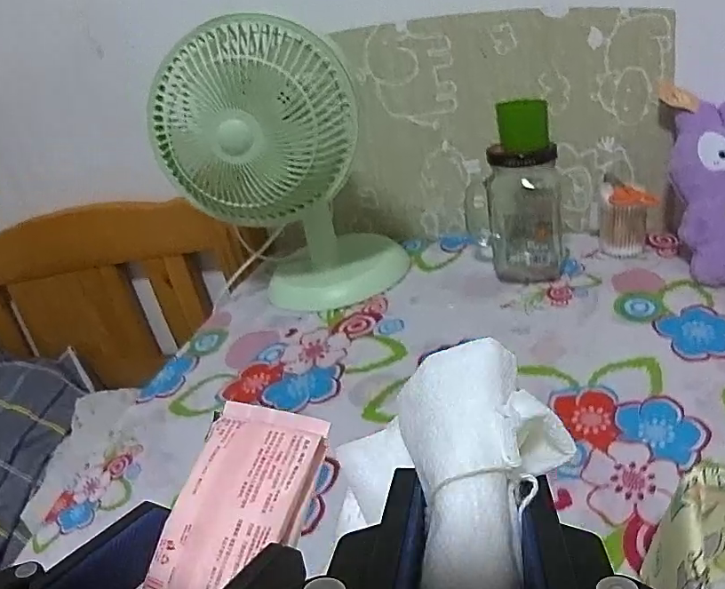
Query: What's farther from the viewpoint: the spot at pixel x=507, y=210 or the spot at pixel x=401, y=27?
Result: the spot at pixel x=401, y=27
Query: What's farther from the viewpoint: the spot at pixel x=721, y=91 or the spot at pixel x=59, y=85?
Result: the spot at pixel x=59, y=85
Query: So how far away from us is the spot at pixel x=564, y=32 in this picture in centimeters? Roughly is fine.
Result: 55 centimetres
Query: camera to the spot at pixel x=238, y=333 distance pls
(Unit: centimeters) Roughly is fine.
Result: 59 centimetres
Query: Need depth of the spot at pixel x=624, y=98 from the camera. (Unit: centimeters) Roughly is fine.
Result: 56 centimetres
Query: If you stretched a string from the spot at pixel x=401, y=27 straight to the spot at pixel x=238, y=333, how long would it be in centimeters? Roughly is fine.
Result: 40 centimetres
